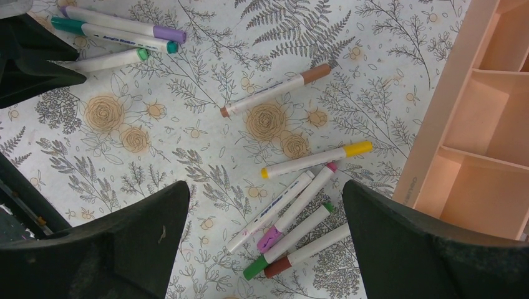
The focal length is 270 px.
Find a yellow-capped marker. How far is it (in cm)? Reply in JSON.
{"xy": [357, 149], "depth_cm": 29.0}
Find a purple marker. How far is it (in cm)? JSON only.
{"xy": [280, 227], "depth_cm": 29.0}
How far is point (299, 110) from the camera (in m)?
0.294
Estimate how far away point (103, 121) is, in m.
0.285
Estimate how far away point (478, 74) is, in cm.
26.0
